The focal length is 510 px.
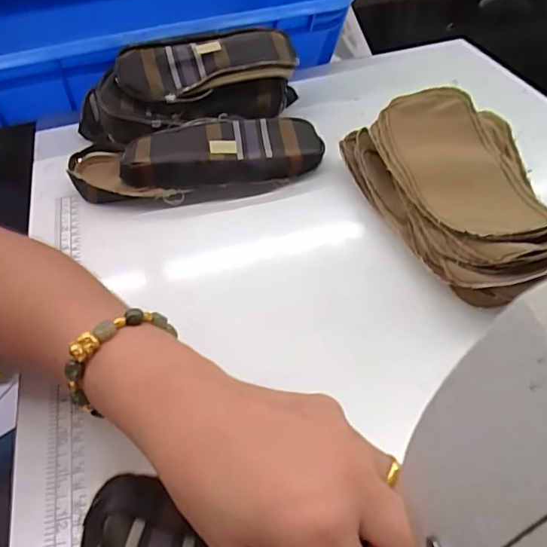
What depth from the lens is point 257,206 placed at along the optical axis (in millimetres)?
453

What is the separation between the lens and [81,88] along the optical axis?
56.4 cm

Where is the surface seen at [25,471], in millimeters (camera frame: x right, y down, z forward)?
(-149, 118, 281)

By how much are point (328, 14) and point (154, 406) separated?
0.511 m

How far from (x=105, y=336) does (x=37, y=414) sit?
10.6 cm

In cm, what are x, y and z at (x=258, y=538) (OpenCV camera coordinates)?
(-0.7, 10.5, 19.7)

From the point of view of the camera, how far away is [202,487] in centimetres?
20.4

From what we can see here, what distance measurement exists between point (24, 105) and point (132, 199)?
22.6 centimetres

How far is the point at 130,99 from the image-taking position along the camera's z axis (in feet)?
1.583

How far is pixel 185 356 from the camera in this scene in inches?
9.79

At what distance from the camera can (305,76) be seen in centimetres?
62.7

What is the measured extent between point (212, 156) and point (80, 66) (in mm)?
215

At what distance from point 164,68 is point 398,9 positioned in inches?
39.83

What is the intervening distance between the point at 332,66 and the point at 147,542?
565mm

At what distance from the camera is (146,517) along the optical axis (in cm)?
23.4

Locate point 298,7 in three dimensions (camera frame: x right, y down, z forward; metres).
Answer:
(0.022, -0.288, 0.566)

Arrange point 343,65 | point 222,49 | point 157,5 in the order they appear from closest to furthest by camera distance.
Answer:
point 222,49 < point 343,65 < point 157,5

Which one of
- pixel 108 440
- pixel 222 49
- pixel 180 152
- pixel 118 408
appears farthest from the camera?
pixel 222 49

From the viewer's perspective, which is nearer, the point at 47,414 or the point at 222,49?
the point at 47,414

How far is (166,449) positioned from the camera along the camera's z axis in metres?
0.214

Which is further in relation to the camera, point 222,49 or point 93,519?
point 222,49

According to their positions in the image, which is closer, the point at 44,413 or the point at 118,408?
the point at 118,408

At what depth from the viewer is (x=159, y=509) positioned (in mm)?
238
